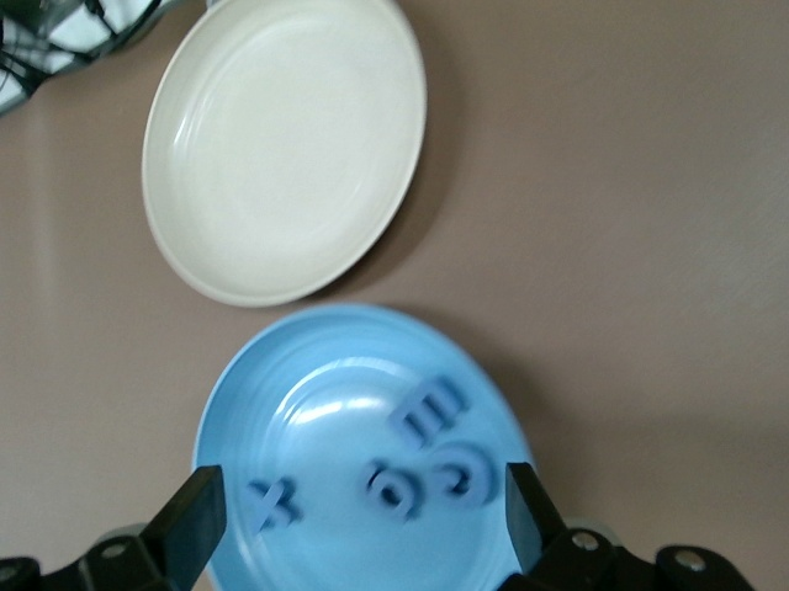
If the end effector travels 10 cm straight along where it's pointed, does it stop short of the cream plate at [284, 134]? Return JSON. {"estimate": true}
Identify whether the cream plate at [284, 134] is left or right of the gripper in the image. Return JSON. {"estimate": "left"}
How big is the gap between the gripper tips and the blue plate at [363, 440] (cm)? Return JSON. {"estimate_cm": 10}
